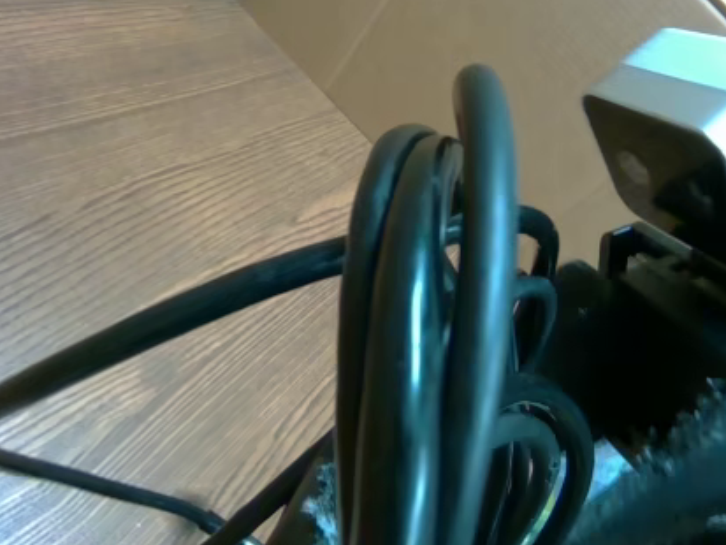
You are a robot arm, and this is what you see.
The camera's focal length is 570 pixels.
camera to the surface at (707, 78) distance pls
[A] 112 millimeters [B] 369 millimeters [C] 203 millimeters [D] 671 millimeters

[A]

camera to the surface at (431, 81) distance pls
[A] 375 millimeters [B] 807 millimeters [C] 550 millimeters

[B]

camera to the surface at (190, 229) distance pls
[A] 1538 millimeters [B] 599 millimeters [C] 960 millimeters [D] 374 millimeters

[B]

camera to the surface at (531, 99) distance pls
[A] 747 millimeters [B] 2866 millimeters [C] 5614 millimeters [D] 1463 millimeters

[A]

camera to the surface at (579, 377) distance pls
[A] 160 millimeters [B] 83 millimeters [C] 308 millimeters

[A]

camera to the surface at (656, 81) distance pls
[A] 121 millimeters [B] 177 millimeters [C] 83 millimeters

[A]

